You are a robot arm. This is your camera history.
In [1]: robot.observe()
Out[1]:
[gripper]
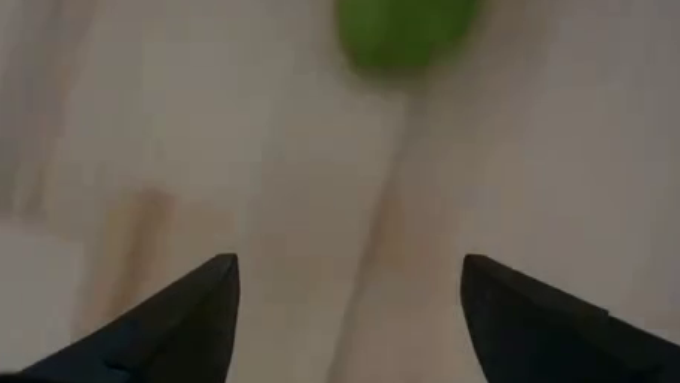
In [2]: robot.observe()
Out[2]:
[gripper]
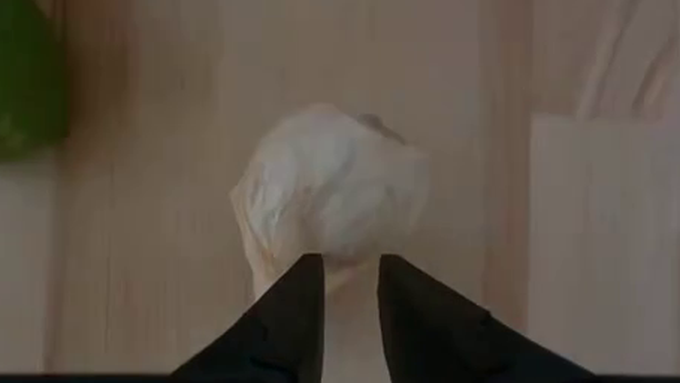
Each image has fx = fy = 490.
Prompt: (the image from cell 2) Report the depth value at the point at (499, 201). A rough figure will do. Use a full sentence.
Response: The distance from the camera to the point at (499, 201) comes out to 15 centimetres.

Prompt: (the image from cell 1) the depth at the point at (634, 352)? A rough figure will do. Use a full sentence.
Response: The point at (634, 352) is at a depth of 7 centimetres.

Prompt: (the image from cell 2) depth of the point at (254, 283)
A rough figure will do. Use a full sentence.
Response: The point at (254, 283) appears at a camera distance of 14 centimetres.

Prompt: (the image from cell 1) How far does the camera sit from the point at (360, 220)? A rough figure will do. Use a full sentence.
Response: The point at (360, 220) sits 17 centimetres from the camera.

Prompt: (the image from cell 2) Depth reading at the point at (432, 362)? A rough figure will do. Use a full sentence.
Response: The range from the camera to the point at (432, 362) is 7 centimetres.

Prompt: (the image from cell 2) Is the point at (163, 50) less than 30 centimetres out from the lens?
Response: Yep

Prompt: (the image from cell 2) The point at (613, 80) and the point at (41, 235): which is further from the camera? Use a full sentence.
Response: Of the point at (613, 80) and the point at (41, 235), the camera is farther from the point at (613, 80).

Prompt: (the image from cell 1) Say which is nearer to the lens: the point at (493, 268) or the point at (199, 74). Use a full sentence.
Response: Between the point at (493, 268) and the point at (199, 74), the one that comes first in depth is the point at (493, 268).

